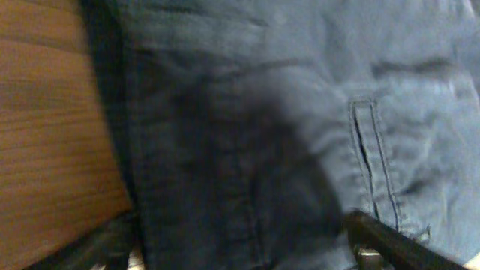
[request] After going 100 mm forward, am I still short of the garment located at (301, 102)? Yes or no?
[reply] No
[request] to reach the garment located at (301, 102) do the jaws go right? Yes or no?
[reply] Yes
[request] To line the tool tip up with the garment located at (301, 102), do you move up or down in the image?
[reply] The gripper should go up.
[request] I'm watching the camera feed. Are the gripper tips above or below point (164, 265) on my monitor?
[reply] In the picture, the gripper tips are above point (164, 265).
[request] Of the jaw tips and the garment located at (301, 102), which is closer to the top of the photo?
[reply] The garment located at (301, 102) is nearer the top of the photo than the jaw tips.
